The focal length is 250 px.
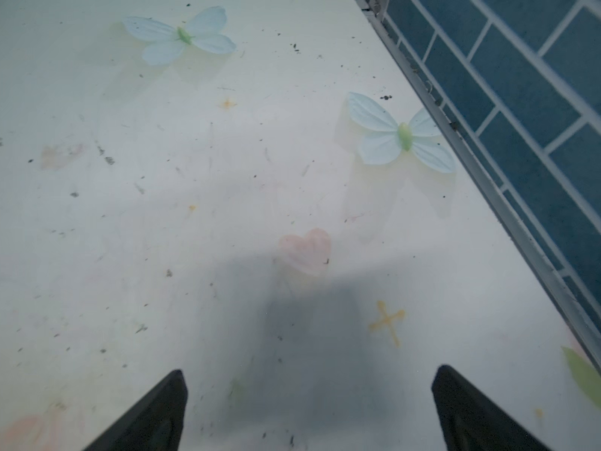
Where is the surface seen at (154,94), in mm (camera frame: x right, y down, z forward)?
(-131, -110, 233)

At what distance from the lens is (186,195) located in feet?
0.62

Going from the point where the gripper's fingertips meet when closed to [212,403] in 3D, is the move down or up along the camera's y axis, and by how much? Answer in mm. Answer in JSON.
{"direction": "down", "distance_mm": 34}

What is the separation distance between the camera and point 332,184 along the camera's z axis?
8.01 inches

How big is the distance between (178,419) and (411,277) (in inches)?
5.90

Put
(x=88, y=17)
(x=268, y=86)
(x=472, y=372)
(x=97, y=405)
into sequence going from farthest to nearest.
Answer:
1. (x=88, y=17)
2. (x=268, y=86)
3. (x=472, y=372)
4. (x=97, y=405)

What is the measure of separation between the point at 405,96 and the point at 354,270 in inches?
7.48

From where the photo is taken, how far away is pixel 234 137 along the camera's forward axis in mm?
218

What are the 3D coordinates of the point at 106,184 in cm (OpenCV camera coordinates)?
(-14.1, -2.7, 18.7)

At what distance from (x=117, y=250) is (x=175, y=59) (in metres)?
0.19

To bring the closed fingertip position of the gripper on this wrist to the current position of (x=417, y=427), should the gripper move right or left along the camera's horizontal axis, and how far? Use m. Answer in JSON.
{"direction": "right", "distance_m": 0.061}

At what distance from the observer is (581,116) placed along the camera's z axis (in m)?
0.21

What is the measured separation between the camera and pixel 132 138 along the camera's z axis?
0.21 meters

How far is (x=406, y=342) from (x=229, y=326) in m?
0.11

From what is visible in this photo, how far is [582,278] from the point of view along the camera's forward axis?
8.55 inches

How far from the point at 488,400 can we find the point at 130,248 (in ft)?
0.64

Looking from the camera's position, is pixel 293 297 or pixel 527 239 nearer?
pixel 293 297

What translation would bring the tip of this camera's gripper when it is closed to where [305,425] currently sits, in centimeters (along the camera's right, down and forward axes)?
(0.1, 4.5, 3.7)

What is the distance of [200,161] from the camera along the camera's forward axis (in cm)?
20.3

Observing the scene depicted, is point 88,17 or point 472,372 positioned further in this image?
point 88,17

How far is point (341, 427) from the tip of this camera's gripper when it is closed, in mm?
63

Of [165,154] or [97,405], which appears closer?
[97,405]

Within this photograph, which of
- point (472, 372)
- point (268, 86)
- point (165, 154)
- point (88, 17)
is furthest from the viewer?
point (88, 17)

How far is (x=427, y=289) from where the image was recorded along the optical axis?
170 millimetres

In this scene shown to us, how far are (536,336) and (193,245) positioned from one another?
0.23 m

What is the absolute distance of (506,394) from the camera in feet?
0.47

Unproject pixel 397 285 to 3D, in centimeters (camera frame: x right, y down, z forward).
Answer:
(6.6, 3.8, 16.9)
